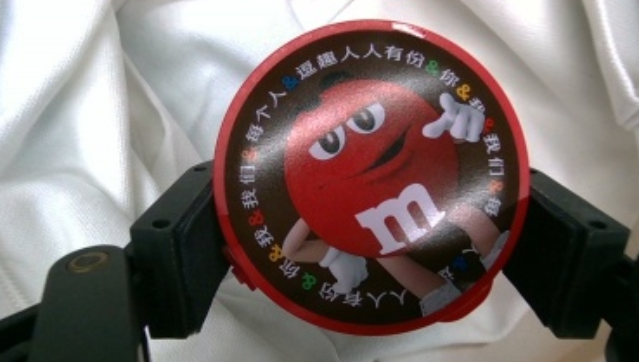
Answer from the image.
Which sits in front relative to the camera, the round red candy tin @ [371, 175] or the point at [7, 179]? The round red candy tin @ [371, 175]
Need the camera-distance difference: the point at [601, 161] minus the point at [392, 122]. About 0.072 m
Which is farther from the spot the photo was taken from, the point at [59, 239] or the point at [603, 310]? The point at [59, 239]
